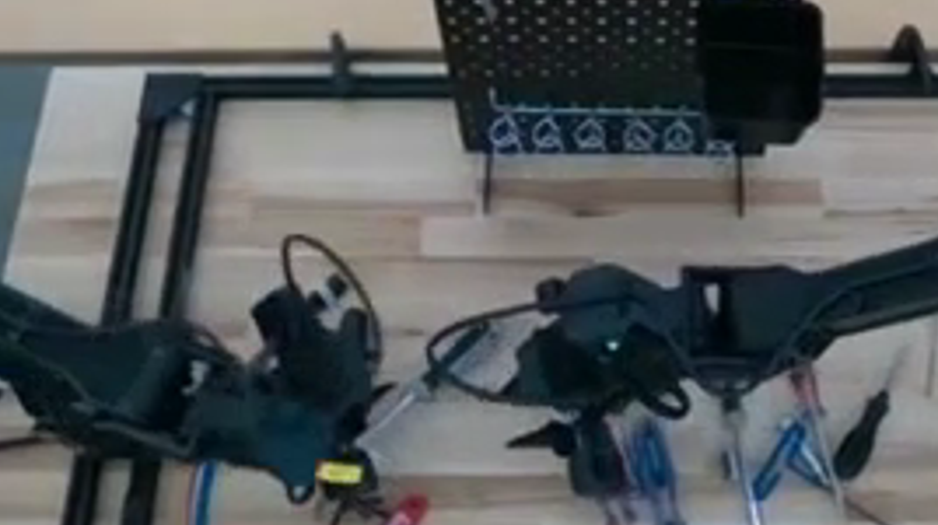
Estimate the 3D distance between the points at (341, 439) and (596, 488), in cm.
22.6
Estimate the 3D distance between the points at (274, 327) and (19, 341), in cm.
21.8
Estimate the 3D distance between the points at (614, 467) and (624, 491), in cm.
2.2
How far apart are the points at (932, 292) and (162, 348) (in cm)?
53.7
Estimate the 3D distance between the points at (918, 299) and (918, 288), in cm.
0.9
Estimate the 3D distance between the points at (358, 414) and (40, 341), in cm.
26.1
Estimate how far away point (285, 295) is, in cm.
92.7
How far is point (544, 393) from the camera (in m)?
0.826
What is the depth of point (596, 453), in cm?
85.8
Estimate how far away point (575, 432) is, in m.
0.889
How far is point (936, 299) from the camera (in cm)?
72.9
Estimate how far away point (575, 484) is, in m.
0.849
